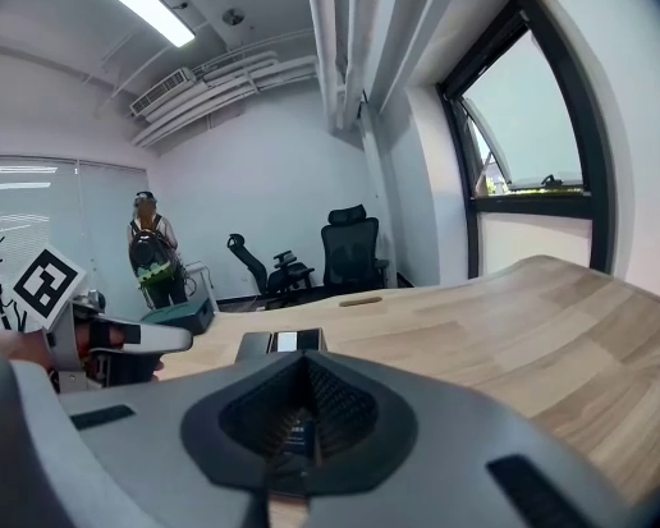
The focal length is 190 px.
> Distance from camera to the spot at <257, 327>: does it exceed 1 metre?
No
